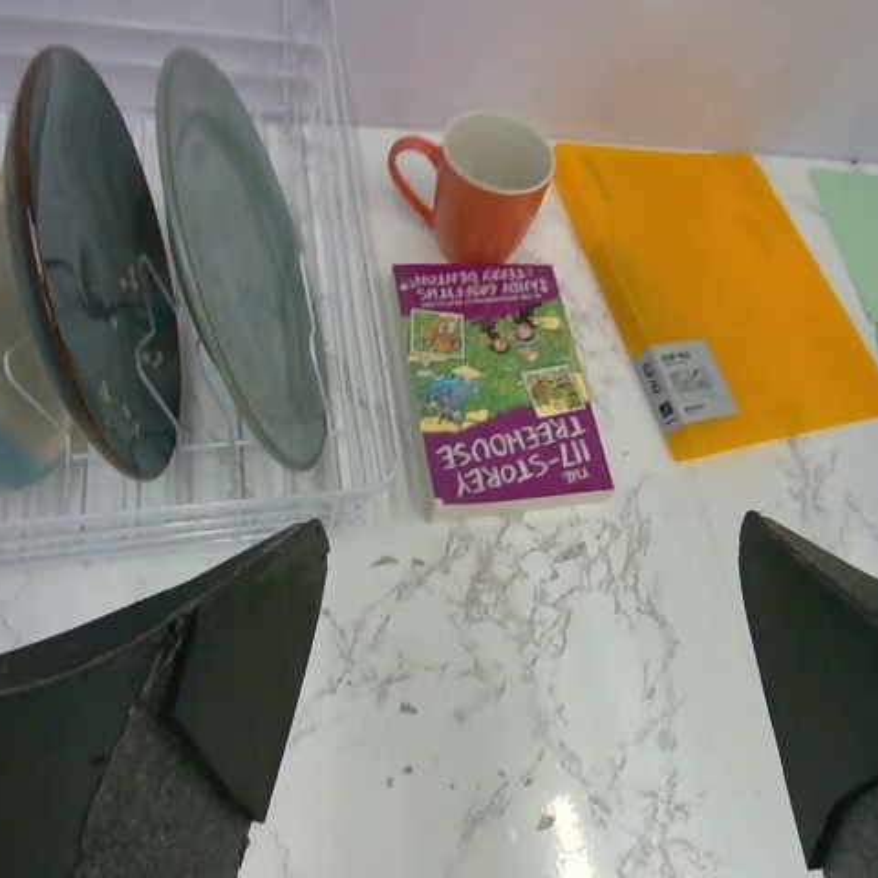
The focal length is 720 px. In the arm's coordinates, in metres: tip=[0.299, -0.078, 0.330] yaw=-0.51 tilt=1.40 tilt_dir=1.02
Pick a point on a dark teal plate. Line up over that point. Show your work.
Dark teal plate: pixel (81, 218)
Spot straight below the gripper: (399, 732)
Offset right in the image ~ -0.181 m
Offset up in the image ~ 0.197 m
Image right, in the arm's axes = (cos(yaw), sin(yaw)) = (cos(-0.51), sin(-0.51)) = (0.873, -0.488)
Image up, in the arm's axes = (-sin(yaw), cos(yaw)) = (0.488, 0.873)
Move = offset right * image right + offset up * image up = -0.181 * (0.873, -0.488) + 0.197 * (0.488, 0.873) = (-0.062, 0.260) m
New position = tip + move = (0.299, -0.078) + (-0.062, 0.260) = (0.237, 0.182) m
Length of the move = sqrt((-0.062)**2 + 0.260**2) = 0.267 m
Lined up already (within 0.02 m)? 0.267 >= 0.02, so no
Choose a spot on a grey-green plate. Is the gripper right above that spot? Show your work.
Grey-green plate: pixel (231, 229)
Spot straight below the gripper: (399, 732)
Offset right in the image ~ -0.120 m
Offset up in the image ~ 0.216 m
Image right, in the arm's axes = (cos(yaw), sin(yaw)) = (cos(-0.51), sin(-0.51)) = (0.873, -0.488)
Image up, in the arm's axes = (-sin(yaw), cos(yaw)) = (0.488, 0.873)
Move = offset right * image right + offset up * image up = -0.120 * (0.873, -0.488) + 0.216 * (0.488, 0.873) = (0.001, 0.247) m
New position = tip + move = (0.299, -0.078) + (0.001, 0.247) = (0.300, 0.169) m
Length of the move = sqrt(0.001**2 + 0.247**2) = 0.247 m
Lined up (within 0.02 m)? 0.247 >= 0.02, so no
